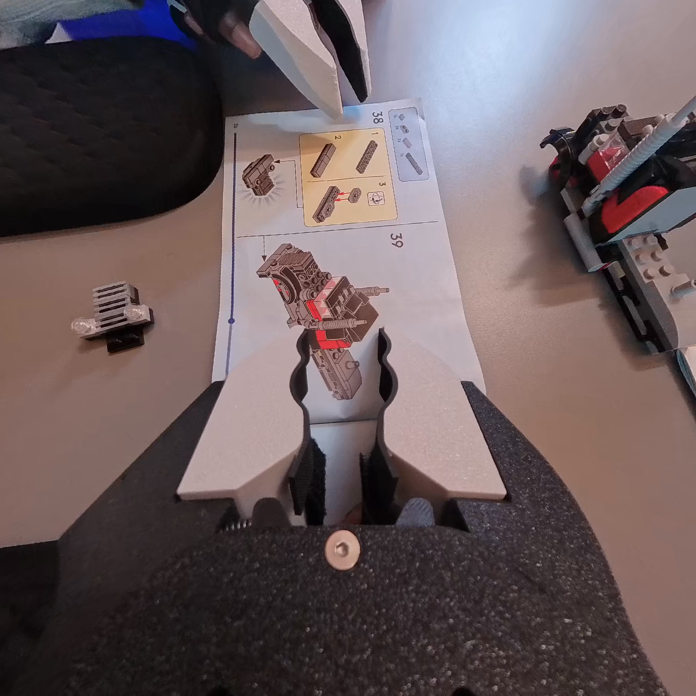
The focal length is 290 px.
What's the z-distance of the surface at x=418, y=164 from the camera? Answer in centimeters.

17.6cm.

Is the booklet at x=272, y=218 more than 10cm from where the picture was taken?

Yep.

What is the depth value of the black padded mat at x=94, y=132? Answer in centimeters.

16.1cm.

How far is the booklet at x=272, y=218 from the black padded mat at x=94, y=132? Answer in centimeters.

10.7cm.

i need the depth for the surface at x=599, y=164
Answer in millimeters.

139mm.

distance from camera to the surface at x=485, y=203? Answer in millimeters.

169mm.

